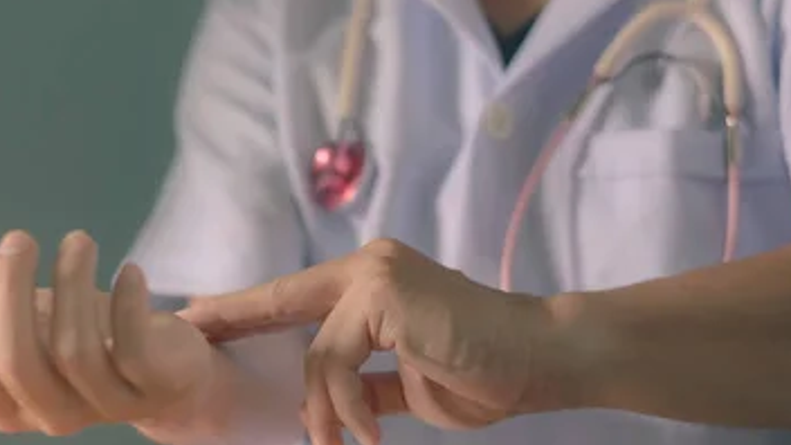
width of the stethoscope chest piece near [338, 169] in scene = 0.03 m.
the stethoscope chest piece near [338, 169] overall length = 0.05 m.
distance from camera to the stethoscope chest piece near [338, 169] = 1.32 m.
